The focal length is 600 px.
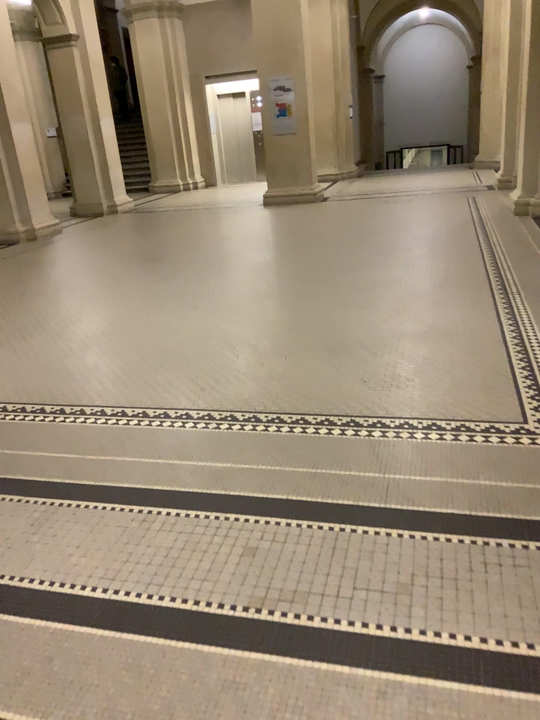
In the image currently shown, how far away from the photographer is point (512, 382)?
3092 mm

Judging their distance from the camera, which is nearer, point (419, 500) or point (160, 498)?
point (419, 500)

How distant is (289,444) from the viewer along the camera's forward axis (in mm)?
2744

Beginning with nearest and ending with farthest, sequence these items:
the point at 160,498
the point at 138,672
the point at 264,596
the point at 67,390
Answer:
1. the point at 138,672
2. the point at 264,596
3. the point at 160,498
4. the point at 67,390

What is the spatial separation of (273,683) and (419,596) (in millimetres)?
525

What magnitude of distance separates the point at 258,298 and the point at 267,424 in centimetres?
221

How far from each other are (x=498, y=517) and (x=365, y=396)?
3.63ft

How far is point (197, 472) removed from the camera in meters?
2.59

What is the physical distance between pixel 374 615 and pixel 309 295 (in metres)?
3.43

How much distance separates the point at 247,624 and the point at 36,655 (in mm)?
617

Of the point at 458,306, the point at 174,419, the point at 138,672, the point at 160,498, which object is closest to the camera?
the point at 138,672

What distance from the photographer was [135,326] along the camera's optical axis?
4.58 metres

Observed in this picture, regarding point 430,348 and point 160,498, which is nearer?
point 160,498

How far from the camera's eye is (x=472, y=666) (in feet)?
5.13

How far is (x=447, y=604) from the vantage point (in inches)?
69.8

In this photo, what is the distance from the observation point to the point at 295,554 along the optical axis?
6.66 ft

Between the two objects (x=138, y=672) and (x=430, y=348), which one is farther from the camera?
(x=430, y=348)

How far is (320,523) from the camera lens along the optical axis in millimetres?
2168

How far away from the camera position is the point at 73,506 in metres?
2.45

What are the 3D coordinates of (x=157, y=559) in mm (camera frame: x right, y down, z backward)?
(-386, 721, -2072)

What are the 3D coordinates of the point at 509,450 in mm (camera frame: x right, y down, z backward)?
(1005, 409, -2496)

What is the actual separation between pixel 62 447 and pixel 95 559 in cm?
94

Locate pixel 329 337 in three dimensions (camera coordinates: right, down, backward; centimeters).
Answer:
(40, -10, -399)
